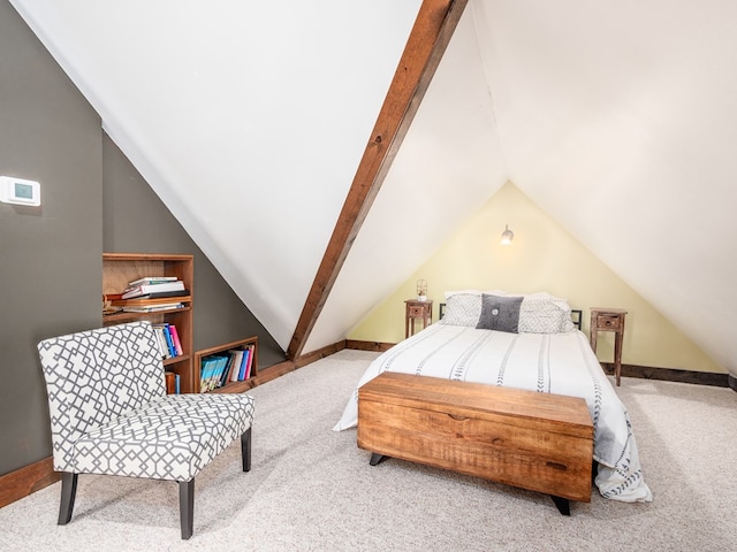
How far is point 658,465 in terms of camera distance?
2227 millimetres

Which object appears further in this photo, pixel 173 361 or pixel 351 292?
pixel 351 292

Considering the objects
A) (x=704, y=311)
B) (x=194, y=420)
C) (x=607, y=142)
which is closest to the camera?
(x=194, y=420)

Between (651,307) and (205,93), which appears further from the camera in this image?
(651,307)

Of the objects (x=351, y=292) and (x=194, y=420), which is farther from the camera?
(x=351, y=292)

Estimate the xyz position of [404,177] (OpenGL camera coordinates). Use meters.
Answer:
(0.25, 0.68, -2.76)

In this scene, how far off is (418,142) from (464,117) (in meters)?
0.41

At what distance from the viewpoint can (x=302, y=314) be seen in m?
3.46

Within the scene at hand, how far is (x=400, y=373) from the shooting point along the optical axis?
8.18 ft

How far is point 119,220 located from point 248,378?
1.69m

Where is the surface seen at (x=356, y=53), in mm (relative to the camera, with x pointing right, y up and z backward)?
(-55, 1021, -1842)

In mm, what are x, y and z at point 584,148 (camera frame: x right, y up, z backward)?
(1250, 736, -2326)

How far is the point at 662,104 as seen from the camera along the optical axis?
146cm

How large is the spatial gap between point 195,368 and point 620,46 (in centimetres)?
306

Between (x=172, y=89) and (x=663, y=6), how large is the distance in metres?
2.05

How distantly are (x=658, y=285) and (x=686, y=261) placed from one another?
36.2 inches

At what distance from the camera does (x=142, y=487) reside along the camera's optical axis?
6.43 ft

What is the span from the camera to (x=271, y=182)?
7.96ft

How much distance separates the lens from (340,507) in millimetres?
1817

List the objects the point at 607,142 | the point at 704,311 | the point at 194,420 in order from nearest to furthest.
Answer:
1. the point at 194,420
2. the point at 607,142
3. the point at 704,311

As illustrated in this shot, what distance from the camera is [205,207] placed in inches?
106

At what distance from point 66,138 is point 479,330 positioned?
3239mm

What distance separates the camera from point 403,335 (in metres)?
4.97
